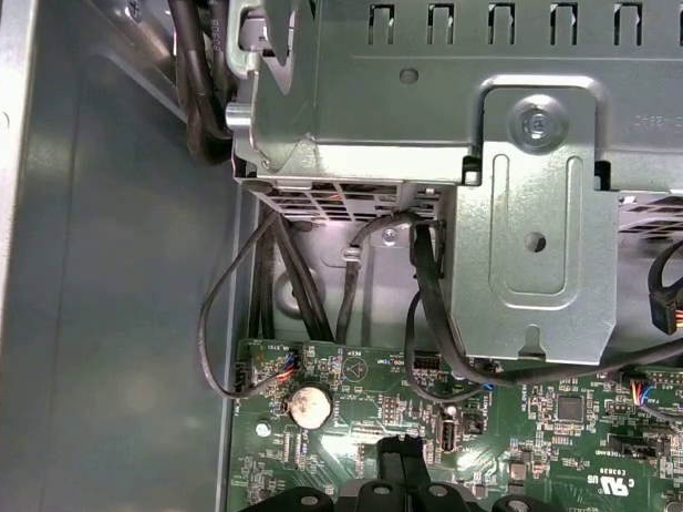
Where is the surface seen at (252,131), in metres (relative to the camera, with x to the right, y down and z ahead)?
(-0.017, -0.023, 0.083)

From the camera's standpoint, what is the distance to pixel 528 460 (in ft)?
0.66

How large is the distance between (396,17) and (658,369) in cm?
19.2

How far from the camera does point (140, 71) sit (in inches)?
5.19

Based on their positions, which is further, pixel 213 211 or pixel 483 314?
pixel 213 211

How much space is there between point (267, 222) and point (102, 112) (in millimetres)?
100

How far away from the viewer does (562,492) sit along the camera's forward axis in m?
0.20

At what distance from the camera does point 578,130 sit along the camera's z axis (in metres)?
0.13

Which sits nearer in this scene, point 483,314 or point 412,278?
point 483,314

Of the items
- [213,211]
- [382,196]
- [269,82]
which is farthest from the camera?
[213,211]

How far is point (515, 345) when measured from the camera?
13.0 cm

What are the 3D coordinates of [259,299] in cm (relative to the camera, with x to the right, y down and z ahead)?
(-4.4, 2.4, 23.6)

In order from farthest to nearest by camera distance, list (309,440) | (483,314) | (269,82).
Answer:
(309,440) → (483,314) → (269,82)

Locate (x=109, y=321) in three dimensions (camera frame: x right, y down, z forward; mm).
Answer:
(-65, 18, 122)

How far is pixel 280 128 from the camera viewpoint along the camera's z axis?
0.10m

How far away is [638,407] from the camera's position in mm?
199

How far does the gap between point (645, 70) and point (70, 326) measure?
177 mm

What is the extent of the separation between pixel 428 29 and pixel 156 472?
17.6cm

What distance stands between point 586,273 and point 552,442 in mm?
113

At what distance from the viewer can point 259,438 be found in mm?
217

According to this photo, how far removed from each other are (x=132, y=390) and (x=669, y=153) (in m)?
0.18

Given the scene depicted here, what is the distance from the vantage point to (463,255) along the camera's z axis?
134 millimetres
